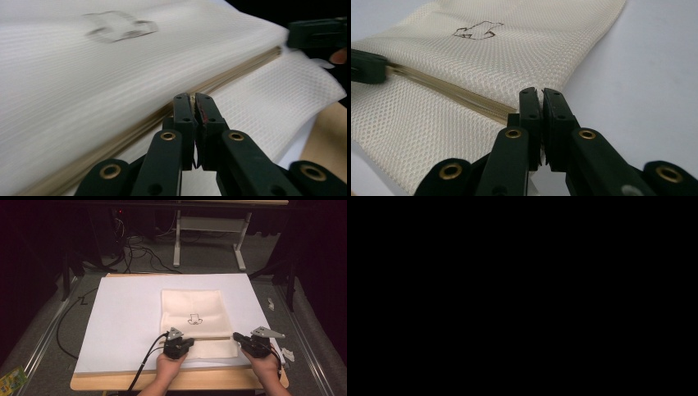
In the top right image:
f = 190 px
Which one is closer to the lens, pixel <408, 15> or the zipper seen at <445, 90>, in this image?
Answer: zipper seen at <445, 90>
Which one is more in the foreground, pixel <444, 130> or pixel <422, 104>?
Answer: pixel <444, 130>
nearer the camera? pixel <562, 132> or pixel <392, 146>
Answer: pixel <562, 132>
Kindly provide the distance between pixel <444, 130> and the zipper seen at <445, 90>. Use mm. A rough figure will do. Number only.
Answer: 39
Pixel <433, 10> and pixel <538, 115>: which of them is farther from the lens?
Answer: pixel <433, 10>
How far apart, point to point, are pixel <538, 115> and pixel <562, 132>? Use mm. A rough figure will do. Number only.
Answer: 12
